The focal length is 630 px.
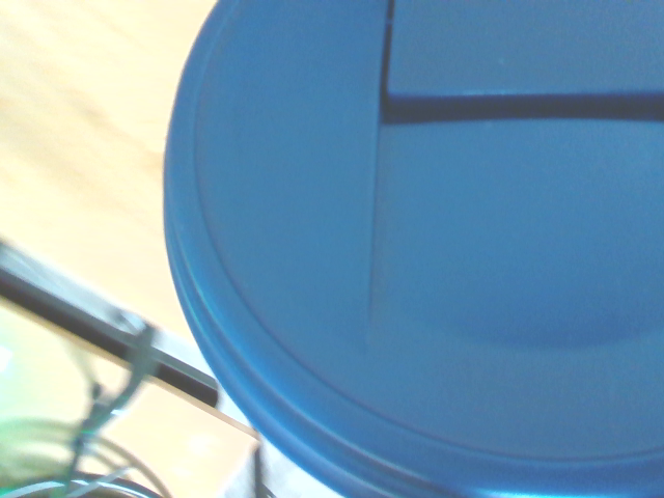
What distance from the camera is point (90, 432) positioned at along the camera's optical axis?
0.54m

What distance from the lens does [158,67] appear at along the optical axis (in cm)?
33.8

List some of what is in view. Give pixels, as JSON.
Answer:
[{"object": "blurred blue lid", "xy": [445, 239]}]

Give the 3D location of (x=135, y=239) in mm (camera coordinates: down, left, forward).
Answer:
(-2, 118, 377)

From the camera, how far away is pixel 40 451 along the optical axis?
597 mm

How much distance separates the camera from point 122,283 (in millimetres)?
387

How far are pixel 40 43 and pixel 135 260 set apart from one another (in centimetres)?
13.0

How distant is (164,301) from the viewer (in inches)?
15.56

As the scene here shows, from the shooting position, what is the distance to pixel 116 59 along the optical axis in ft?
1.09

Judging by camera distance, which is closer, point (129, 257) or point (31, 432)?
point (129, 257)

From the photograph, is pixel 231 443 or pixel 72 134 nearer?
pixel 72 134

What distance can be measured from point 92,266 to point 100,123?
0.09 meters

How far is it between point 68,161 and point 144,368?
0.26m

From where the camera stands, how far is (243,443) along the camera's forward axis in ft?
2.08

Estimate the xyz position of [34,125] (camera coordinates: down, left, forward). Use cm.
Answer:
(-6.4, 16.0, 34.1)

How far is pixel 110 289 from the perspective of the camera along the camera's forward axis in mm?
387

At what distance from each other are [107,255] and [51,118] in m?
0.09
